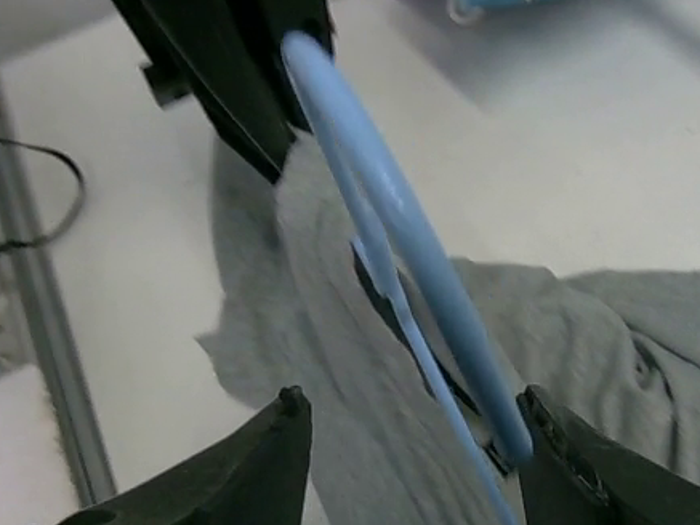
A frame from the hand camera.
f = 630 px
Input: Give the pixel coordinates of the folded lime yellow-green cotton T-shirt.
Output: I can't find the folded lime yellow-green cotton T-shirt in this picture.
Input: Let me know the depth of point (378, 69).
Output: 54.0 centimeters.
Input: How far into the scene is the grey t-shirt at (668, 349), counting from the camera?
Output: 32.2 centimeters.
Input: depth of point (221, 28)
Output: 20.1 centimeters.
